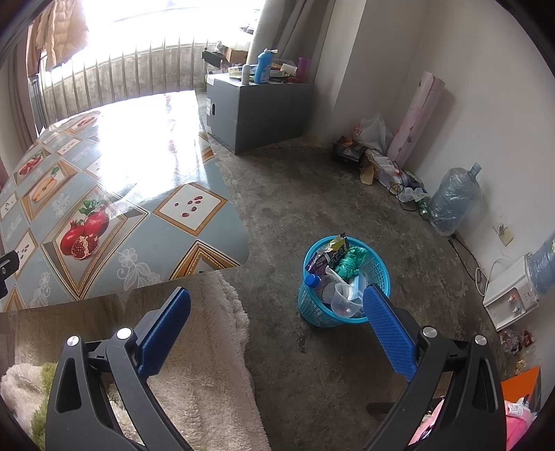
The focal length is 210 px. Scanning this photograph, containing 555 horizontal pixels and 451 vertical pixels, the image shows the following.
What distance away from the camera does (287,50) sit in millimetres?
1075

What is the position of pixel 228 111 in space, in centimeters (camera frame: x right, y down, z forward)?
(-24.7, -62.9, 99.5)

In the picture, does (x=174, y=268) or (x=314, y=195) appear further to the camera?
(x=314, y=195)

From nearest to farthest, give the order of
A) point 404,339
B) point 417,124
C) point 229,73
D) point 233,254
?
point 404,339, point 233,254, point 229,73, point 417,124

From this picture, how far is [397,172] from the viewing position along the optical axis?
3.770ft

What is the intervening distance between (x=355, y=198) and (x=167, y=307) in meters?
1.118

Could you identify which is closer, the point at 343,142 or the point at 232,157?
the point at 232,157

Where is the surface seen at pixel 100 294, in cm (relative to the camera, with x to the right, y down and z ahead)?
(-17.3, 6.4, 15.1)

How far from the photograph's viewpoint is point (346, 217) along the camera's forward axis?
97.4 centimetres

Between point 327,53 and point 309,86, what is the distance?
310mm

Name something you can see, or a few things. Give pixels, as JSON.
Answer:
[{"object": "floor basket", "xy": [314, 311]}]

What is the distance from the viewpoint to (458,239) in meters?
1.054

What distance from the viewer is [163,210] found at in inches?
8.99

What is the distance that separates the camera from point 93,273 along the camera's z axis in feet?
0.528

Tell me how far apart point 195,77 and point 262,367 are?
99.88 inches

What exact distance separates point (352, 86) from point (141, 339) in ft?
4.817

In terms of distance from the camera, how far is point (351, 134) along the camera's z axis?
1.355m

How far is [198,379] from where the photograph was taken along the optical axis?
0.600 ft
